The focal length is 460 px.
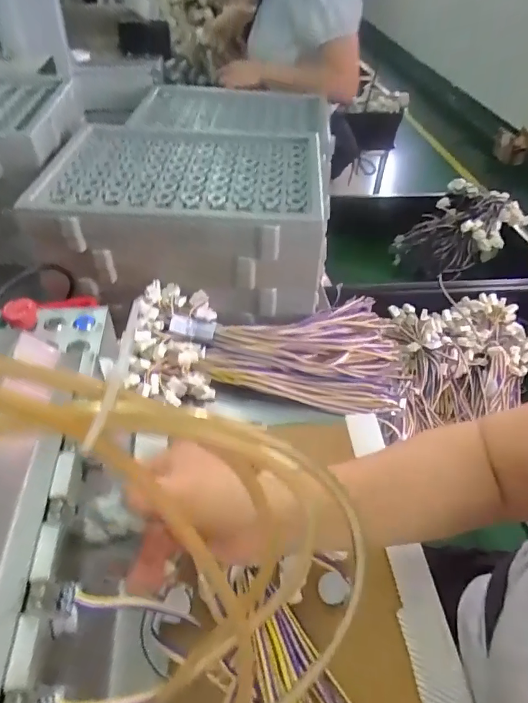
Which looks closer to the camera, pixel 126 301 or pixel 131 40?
pixel 126 301

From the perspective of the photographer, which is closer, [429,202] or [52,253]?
[52,253]

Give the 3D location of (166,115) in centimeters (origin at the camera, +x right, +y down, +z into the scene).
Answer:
(-21.8, -52.7, 103.7)

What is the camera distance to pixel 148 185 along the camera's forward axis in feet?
2.179

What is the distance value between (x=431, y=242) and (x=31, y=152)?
1.013 m

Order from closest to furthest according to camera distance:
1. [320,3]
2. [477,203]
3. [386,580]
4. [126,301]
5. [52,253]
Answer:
[386,580]
[52,253]
[126,301]
[320,3]
[477,203]

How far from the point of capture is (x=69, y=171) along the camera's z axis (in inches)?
27.37

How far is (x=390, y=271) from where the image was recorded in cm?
131.2

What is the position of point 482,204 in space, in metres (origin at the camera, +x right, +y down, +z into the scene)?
(0.605, -0.409, 1.287)

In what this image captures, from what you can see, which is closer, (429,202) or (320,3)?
(320,3)

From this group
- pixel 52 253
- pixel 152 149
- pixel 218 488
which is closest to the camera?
pixel 218 488

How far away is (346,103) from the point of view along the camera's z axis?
1.636 meters

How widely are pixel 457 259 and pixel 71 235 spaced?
1.038 m

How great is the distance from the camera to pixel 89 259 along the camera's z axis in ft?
2.070

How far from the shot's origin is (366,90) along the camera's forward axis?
180.9cm

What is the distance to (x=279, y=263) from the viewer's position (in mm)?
633

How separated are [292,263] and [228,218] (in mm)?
109

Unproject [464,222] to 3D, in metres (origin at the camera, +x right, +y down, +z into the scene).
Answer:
(0.539, -0.347, 1.248)

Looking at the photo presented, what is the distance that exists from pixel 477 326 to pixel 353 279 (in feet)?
1.376

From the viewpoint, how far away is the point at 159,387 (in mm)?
576

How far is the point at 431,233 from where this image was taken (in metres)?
1.291

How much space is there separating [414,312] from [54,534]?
85.4 cm

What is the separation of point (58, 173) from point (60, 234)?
0.145 m
